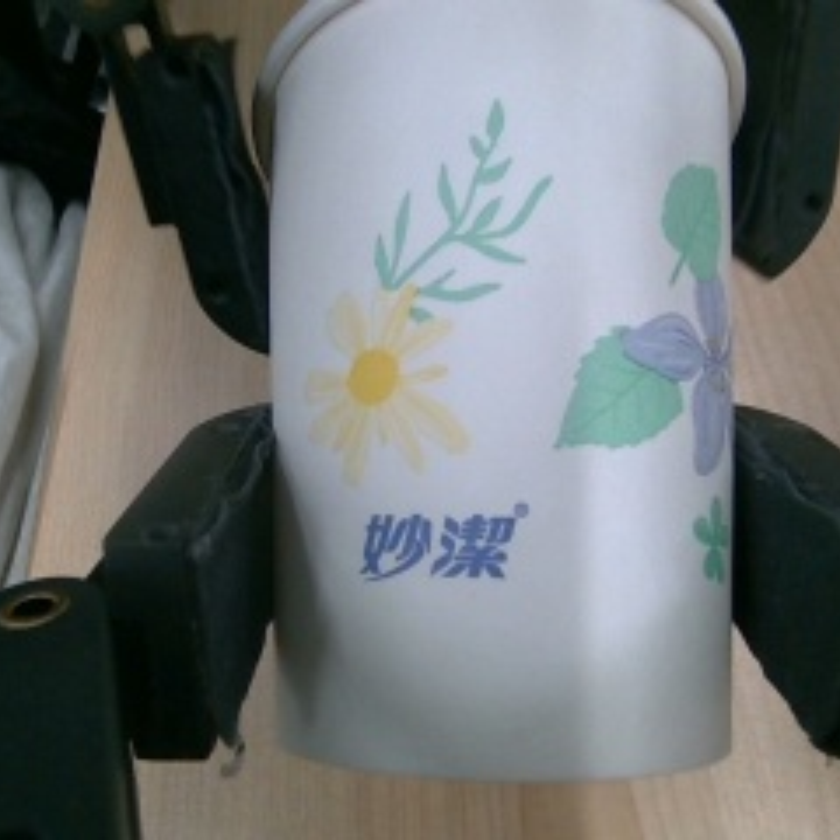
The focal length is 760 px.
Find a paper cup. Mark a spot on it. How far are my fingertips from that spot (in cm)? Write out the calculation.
Where the fingertips would meet: pixel (492, 463), depth ≈ 11.2 cm
Paper cup: pixel (491, 131), depth ≈ 6.9 cm
Forward = object depth - fingertip depth = 6.9 - 11.2 = -4.3 cm
Right of the fingertips ≈ -0.3 cm
Down from the fingertips ≈ -3.3 cm
Total distance = sqrt(forward^2 + right^2 + down^2) = sqrt((-4.3)^2 + (-0.3)^2 + (-3.3)^2) = 5.4 cm
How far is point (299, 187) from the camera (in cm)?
7.9
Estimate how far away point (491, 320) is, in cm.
6.8
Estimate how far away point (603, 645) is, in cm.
6.8
